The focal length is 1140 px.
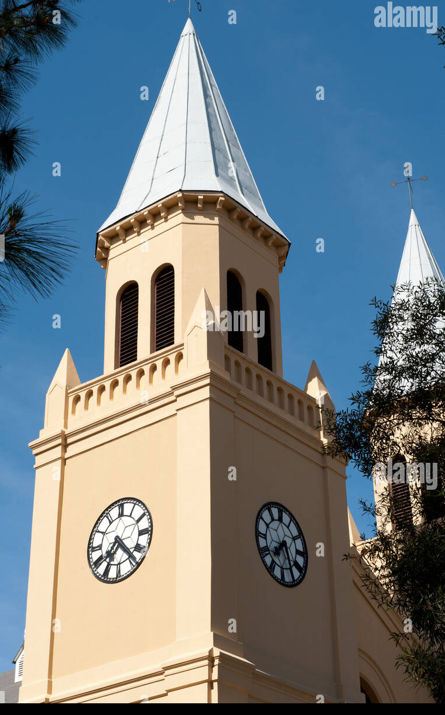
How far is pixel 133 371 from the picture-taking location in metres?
23.5

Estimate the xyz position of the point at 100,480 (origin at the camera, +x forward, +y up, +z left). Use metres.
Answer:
(22.82, -2.45, 2.44)

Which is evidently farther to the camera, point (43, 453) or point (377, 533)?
point (43, 453)

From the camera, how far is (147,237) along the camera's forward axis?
25.9 metres

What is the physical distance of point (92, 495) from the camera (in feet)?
74.8

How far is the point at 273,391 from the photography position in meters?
24.0

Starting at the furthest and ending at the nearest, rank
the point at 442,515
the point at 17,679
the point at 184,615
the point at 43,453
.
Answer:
the point at 17,679 → the point at 43,453 → the point at 184,615 → the point at 442,515

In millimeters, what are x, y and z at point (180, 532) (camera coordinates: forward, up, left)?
(20703, -3171, 759)

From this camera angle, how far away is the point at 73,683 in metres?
21.0

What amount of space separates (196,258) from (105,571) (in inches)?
280

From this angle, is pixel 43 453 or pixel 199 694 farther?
pixel 43 453

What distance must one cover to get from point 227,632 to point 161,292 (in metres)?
8.25

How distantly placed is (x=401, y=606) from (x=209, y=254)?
10.7 metres

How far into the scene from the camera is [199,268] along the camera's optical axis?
2460 cm

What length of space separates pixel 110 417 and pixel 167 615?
15.3 feet

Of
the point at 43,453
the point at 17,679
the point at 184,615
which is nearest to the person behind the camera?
the point at 184,615

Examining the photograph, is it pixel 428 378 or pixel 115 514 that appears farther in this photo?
pixel 115 514

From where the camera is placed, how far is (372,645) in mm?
25126

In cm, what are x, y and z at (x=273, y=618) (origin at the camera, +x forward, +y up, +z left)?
(2117, -485, -94)

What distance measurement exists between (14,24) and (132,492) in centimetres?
1222

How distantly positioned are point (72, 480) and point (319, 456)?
17.4ft

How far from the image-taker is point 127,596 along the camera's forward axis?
21159 mm

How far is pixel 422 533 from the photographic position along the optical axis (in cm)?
1645
